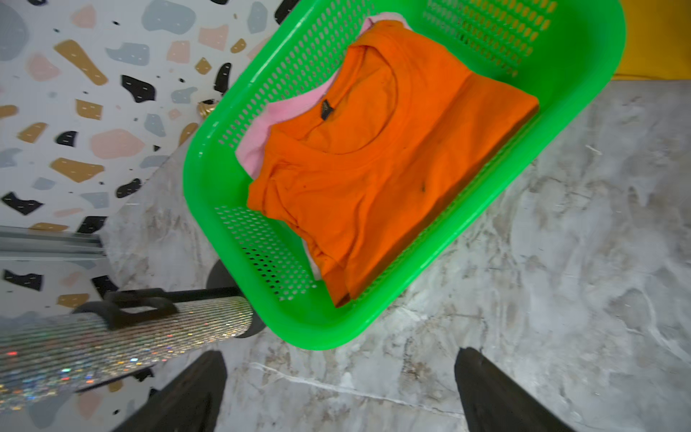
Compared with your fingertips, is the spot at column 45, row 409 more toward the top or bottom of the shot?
bottom

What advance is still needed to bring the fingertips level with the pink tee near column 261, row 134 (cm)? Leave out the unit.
23.5

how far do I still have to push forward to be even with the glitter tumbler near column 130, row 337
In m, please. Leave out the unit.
0.040

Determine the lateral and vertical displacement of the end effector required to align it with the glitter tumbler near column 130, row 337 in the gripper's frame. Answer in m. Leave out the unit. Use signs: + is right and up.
(-0.129, -0.037)

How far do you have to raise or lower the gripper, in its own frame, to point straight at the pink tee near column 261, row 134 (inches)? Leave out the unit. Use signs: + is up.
1.8

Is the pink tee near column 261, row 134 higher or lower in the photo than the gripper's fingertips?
higher

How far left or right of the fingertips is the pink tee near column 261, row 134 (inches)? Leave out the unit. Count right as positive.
-3.7

